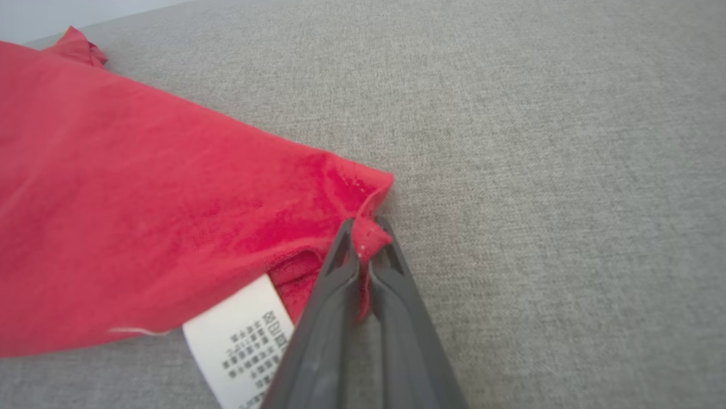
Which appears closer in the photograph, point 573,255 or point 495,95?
point 573,255

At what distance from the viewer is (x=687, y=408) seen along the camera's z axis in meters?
0.063

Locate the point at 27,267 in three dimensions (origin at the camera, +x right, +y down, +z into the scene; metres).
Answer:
(-0.108, 0.020, 0.099)

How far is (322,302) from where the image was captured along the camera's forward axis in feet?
0.232

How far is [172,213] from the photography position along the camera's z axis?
0.104m

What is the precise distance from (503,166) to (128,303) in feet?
0.420

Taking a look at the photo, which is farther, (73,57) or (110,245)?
(73,57)

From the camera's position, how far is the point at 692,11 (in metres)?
0.154

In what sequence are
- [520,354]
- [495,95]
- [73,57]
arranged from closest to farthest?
1. [520,354]
2. [495,95]
3. [73,57]

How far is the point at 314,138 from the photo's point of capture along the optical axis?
13.1cm

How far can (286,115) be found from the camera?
14.3 cm

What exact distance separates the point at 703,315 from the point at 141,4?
2.158 feet

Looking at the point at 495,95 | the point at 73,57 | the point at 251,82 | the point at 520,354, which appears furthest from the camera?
the point at 73,57

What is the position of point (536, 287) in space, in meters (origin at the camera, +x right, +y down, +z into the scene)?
(0.049, 0.023, 0.085)

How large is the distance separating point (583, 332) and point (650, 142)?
77 mm

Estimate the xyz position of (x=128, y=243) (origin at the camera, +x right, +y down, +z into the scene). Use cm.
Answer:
(-7.4, 1.2, 10.0)

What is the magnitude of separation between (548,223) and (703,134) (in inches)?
2.87

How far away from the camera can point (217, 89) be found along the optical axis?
0.542 feet

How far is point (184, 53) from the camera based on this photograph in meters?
0.201

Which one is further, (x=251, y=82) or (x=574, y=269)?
(x=251, y=82)

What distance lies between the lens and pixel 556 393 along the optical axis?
7.1 centimetres

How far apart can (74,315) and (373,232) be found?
94 mm

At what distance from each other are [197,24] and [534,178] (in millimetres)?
252
